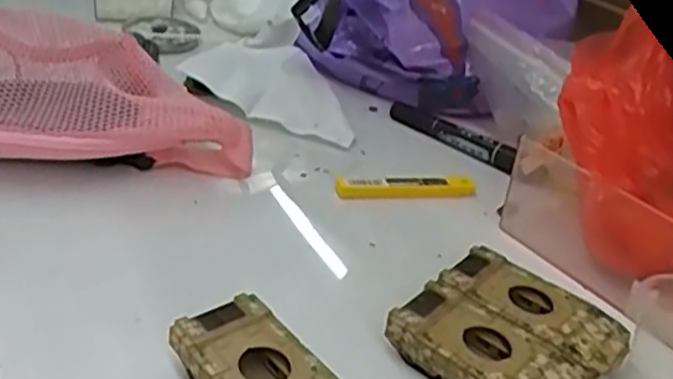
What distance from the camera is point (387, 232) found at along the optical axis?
505 mm

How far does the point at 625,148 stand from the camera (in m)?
0.41

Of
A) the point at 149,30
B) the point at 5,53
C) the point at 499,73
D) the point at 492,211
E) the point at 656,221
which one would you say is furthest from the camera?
the point at 149,30

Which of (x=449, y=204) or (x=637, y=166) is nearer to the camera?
(x=637, y=166)

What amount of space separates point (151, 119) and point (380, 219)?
173 millimetres

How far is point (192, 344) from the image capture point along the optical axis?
35.1cm

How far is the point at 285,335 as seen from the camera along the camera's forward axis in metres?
0.37

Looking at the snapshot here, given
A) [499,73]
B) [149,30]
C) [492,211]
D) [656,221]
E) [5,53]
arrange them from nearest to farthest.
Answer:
[656,221]
[5,53]
[492,211]
[499,73]
[149,30]

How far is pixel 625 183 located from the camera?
1.392 feet

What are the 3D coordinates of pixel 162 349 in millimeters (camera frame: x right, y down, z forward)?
(-87, 80, 369)

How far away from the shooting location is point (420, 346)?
38.1 centimetres

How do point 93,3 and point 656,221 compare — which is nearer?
point 656,221

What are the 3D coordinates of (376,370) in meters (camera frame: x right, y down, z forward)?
(0.021, 0.095, 0.396)

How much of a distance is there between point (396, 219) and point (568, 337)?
0.495 feet

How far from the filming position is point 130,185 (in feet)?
1.65

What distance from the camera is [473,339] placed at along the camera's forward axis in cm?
39.7

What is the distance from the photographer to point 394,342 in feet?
1.28

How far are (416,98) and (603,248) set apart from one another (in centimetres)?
25.8

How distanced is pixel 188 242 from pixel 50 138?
11.8cm

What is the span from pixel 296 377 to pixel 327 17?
0.40 meters

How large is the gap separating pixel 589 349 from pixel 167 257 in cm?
23.9

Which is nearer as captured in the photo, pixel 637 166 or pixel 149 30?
pixel 637 166

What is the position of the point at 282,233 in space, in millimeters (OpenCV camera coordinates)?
(-34, 28, 467)
